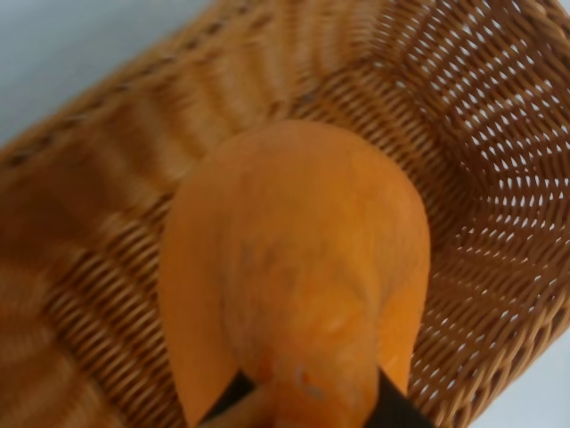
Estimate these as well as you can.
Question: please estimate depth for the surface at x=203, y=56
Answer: 20.1 centimeters

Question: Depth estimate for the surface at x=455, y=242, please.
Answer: 27.9 centimeters

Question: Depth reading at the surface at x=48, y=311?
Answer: 24.2 centimeters

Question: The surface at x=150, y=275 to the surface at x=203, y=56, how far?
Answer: 10.5 centimeters

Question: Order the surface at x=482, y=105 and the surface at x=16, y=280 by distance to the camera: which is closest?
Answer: The surface at x=16, y=280

